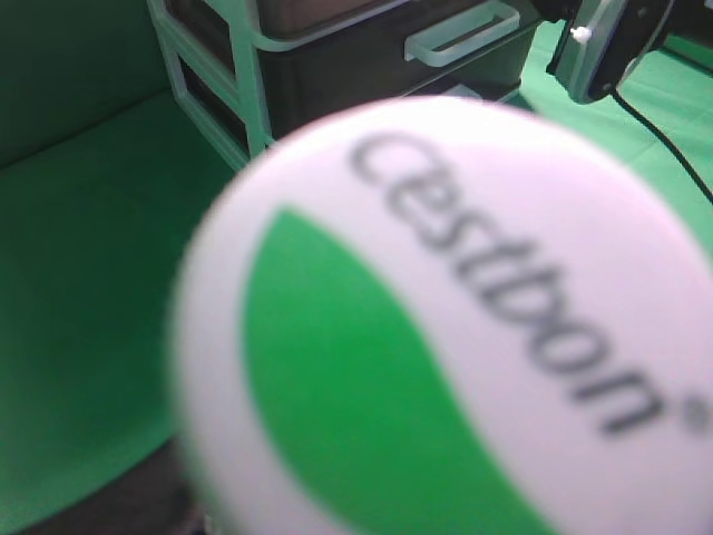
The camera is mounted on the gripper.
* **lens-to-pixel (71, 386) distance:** 39.0 cm
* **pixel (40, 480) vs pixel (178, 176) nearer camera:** Pixel (40, 480)
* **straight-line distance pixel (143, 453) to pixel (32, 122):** 33.5 cm
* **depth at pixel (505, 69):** 53.5 cm
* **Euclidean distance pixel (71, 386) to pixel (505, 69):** 46.3 cm
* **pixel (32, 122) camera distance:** 51.4 cm
